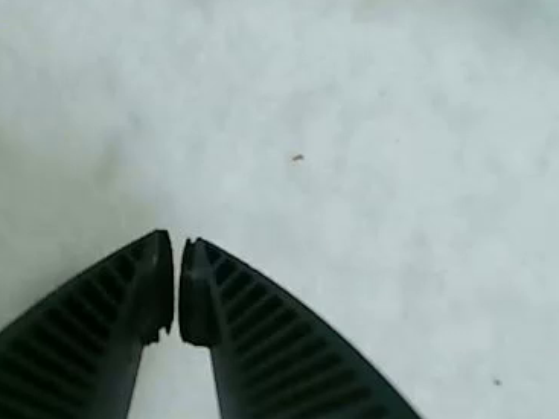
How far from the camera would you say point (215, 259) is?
128 mm

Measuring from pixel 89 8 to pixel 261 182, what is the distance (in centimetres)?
5.9

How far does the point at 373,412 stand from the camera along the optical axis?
0.092 m

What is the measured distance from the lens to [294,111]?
17.5cm

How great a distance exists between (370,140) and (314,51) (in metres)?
0.028

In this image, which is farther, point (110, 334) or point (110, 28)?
point (110, 28)

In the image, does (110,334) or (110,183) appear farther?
(110,183)

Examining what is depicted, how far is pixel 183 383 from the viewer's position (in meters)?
0.158

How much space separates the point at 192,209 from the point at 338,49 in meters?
0.058

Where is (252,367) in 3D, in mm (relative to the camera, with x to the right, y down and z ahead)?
(-4, 23, 99)

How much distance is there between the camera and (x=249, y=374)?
0.098 m

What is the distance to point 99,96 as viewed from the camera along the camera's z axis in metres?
0.160

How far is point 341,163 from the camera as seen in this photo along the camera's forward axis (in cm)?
17.8

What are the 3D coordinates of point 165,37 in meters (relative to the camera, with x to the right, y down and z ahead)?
(-0.028, -0.042, 0.166)

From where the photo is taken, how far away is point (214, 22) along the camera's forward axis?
0.170 metres

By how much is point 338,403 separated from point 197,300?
37 mm

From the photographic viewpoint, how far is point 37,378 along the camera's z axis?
0.093 meters

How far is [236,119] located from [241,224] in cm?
2.6

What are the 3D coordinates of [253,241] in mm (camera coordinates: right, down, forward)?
(-6, 8, 168)

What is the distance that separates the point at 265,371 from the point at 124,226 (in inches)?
2.79
